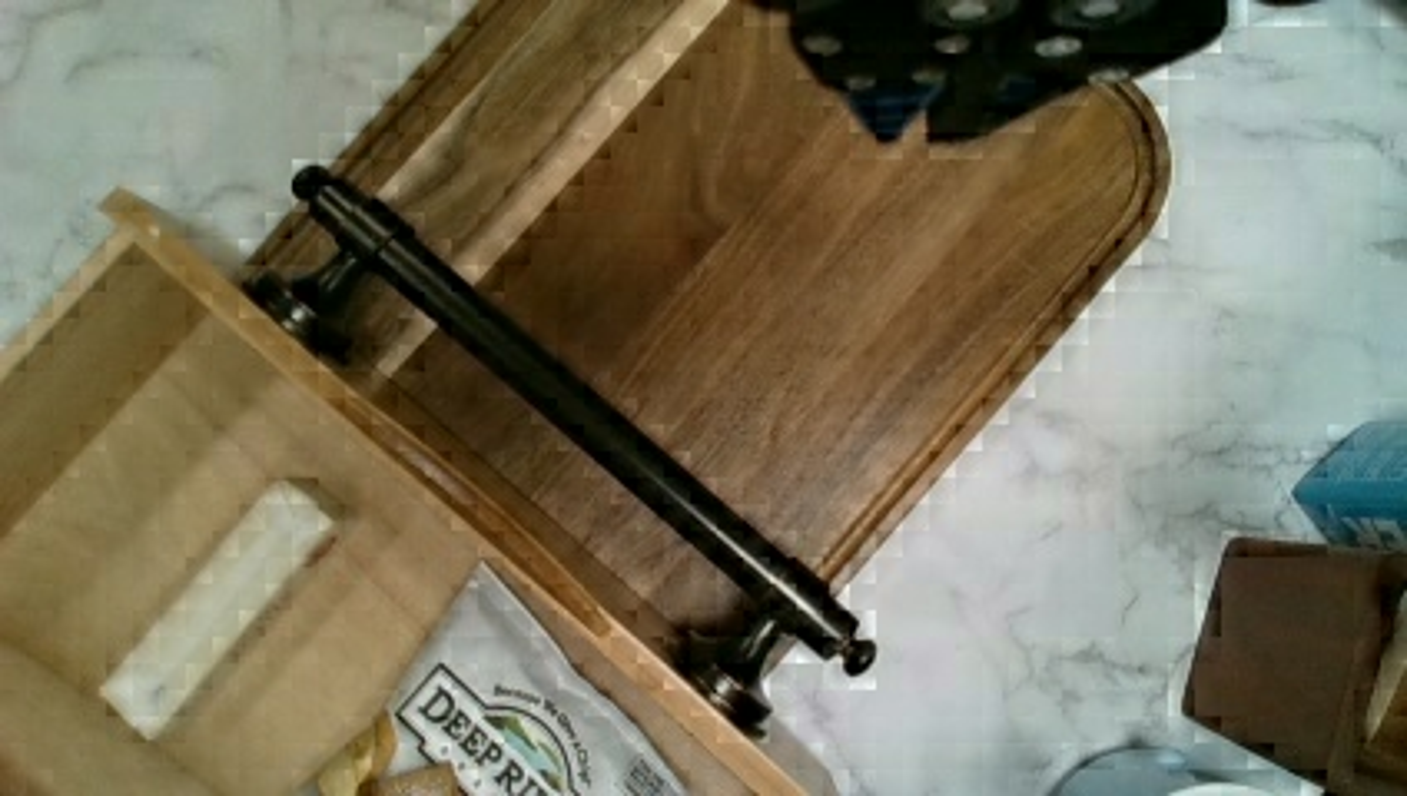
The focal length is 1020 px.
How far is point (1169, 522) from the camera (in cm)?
48.2
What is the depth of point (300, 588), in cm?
46.0
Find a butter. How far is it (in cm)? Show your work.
Pixel: (217, 605)
Endpoints: (123, 715), (313, 497)
Apparent size = √((313 - 123)² + (715 - 497)²) = 289 px
Real size ≈ 11.8 cm
Depth = focal length × real size / apparent size = 1020 × 11.8 / 289 = 41.6 cm
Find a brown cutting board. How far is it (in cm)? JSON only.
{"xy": [781, 313], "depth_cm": 47.7}
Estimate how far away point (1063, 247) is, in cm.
47.2
